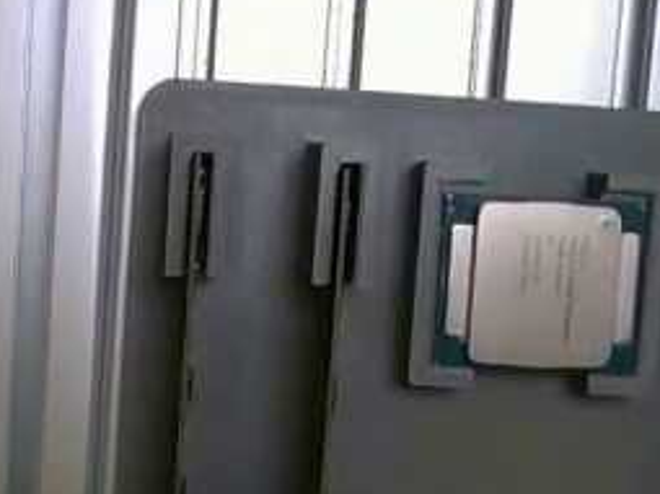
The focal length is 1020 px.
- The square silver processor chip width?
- Approximately 0.04m
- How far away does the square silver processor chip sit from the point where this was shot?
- Approximately 0.26m
